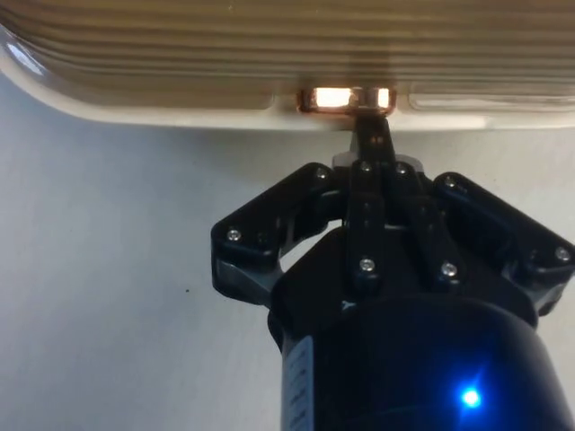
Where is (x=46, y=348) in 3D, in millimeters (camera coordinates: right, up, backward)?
(-187, -95, -425)

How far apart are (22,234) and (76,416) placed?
150 millimetres

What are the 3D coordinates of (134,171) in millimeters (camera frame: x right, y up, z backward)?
(-113, 39, -402)

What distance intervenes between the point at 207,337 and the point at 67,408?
0.125 meters

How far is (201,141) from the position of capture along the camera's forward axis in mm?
399

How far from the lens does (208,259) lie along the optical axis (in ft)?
1.364

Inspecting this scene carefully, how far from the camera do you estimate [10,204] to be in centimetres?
40.3

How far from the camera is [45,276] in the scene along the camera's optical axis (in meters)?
0.414

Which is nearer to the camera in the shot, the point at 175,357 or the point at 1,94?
the point at 1,94

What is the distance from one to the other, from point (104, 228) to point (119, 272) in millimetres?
35

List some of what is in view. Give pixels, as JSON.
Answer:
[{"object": "domed roll lid", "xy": [269, 45]}]

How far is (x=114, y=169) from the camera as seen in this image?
1.314 feet

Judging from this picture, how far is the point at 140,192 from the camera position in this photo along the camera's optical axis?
0.405 meters

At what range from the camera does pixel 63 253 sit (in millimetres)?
411

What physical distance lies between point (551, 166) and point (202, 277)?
0.275 metres

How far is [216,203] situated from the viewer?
1.337ft
